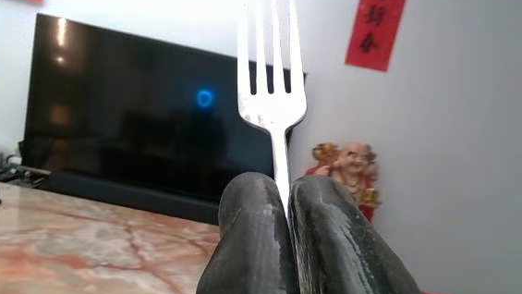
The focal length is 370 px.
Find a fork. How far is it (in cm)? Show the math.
Location: (273, 112)
Endpoints: (240, 113), (306, 107)
Span in pixels = √((306 - 240)² + (113 - 107)²) = 66 px
Actual span ≈ 2.3 cm
Distance from the camera = focal length × actual span / span in pixels = 370 × 2.3 / 66 = 12.9 cm
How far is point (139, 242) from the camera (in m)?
0.710
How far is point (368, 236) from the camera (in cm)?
6.7
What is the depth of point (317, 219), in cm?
7.2
